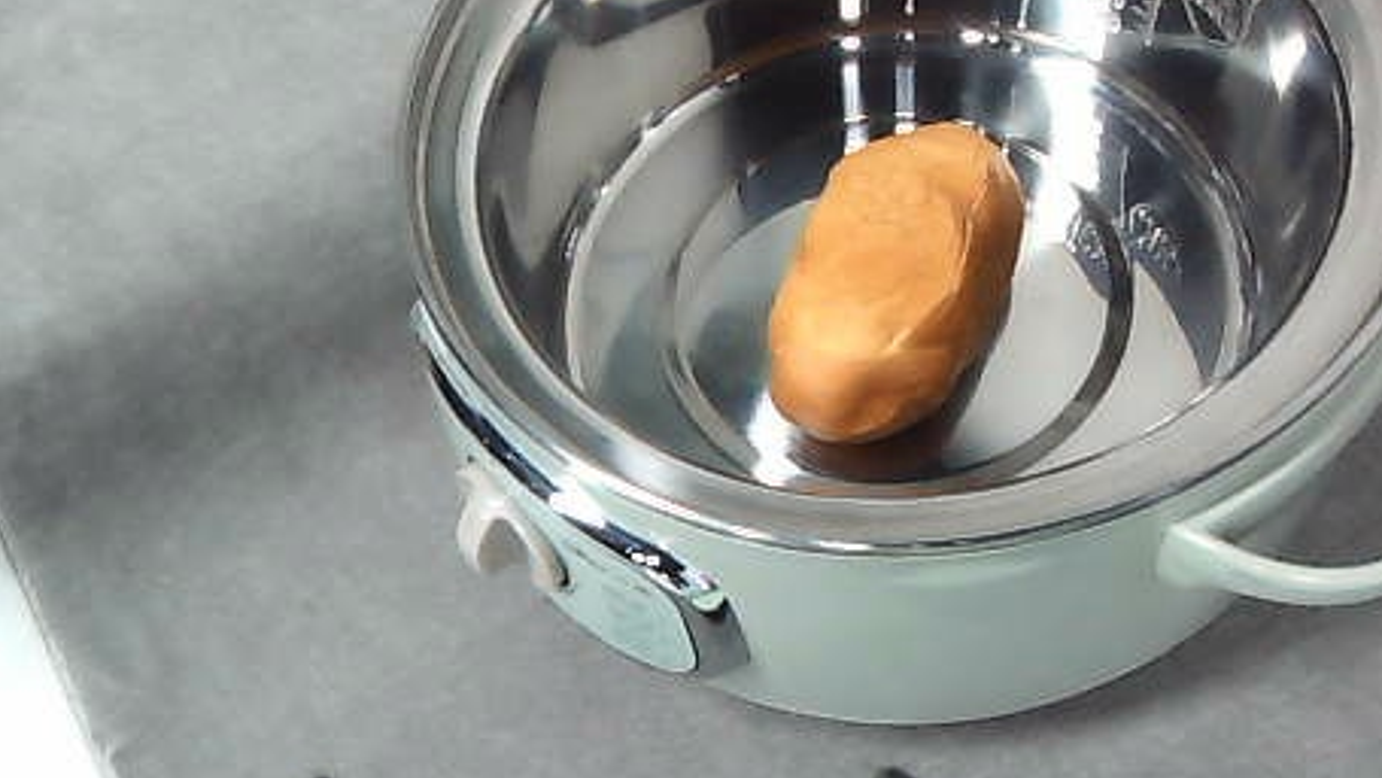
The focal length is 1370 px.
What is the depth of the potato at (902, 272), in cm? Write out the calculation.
Physical size ~ 8.8 cm
Edges: (832, 440), (964, 126)
Size in pixels = sqrt((964 - 832)**2 + (440 - 126)**2) = 341 px
Depth = focal length * physical size / size in pixels = 1370 * 8.8 / 341 = 35.4 cm
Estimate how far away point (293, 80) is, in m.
0.551
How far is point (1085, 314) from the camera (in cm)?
39.6
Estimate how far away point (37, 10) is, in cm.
59.6
